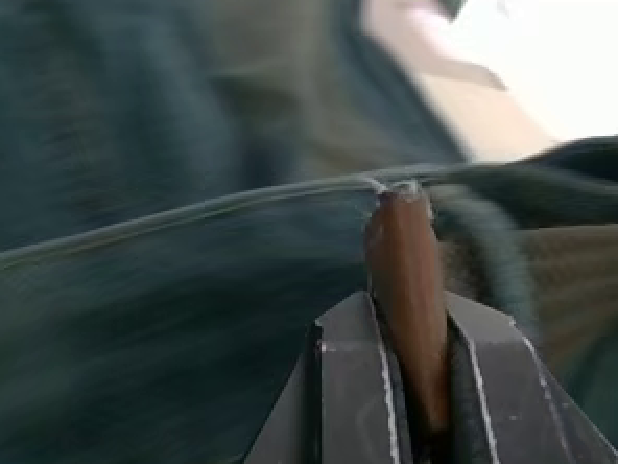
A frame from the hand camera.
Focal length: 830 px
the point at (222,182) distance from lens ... 21 cm
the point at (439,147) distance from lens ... 39 cm
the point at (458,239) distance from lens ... 14 cm
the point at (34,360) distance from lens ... 12 cm
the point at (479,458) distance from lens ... 7 cm
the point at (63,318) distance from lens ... 13 cm
